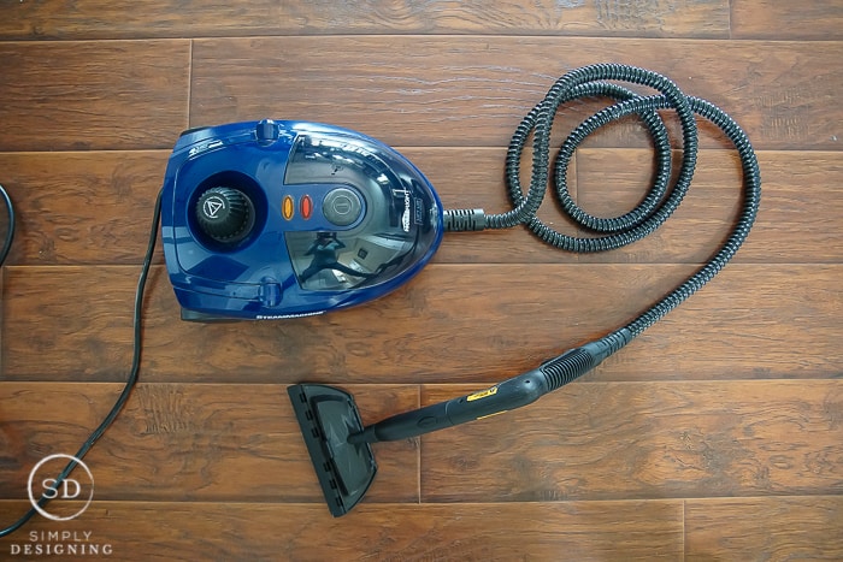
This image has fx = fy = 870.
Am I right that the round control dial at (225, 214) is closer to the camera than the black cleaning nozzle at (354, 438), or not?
yep
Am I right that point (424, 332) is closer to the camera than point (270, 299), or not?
nope
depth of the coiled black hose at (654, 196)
100.1 cm
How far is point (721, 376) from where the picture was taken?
101.0 cm
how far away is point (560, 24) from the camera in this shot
104.0 cm
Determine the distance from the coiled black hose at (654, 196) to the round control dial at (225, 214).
49.0 cm
